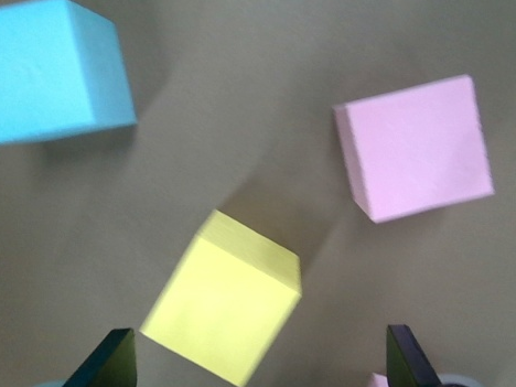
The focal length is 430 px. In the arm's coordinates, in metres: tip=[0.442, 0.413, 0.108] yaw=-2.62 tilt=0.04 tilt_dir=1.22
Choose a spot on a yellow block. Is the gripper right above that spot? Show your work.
Yellow block: at (232, 292)
Going straight down, the gripper lands at: (270, 283)
Gap right in the picture ≈ -0.019 m
Gap up in the picture ≈ -0.004 m
Picture right, in the arm's axes = (cos(yaw), sin(yaw)) = (cos(-2.62), sin(-2.62)) = (-0.867, -0.498)
Picture up, in the arm's axes = (-sin(yaw), cos(yaw)) = (0.498, -0.867)
Move = gap right × picture right + gap up × picture up = -0.019 × (-0.867, -0.498) + (-0.004) × (0.498, -0.867) = (0.014, 0.013) m
Target = tip + move = (0.442, 0.413) + (0.014, 0.013) = (0.456, 0.426) m
Length of the move = √(0.014² + 0.013²) = 0.019 m
Lined up (within 0.02 m)? 0.019 < 0.02, so yes
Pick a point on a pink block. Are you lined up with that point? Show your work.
Pink block: at (412, 142)
Going straight down, the gripper lands at: (270, 283)
Gap right in the picture ≈ 0.071 m
Gap up in the picture ≈ 0.069 m
Picture right, in the arm's axes = (cos(yaw), sin(yaw)) = (cos(-2.62), sin(-2.62)) = (-0.867, -0.498)
Picture up, in the arm's axes = (-sin(yaw), cos(yaw)) = (0.498, -0.867)
Move = gap right × picture right + gap up × picture up = 0.071 × (-0.867, -0.498) + 0.069 × (0.498, -0.867) = (-0.027, -0.095) m
Target = tip + move = (0.442, 0.413) + (-0.027, -0.095) = (0.415, 0.318) m
Length of the move = √((-0.027)² + (-0.095)²) = 0.099 m
Lined up (within 0.02 m)? 0.099 ≥ 0.02, so no
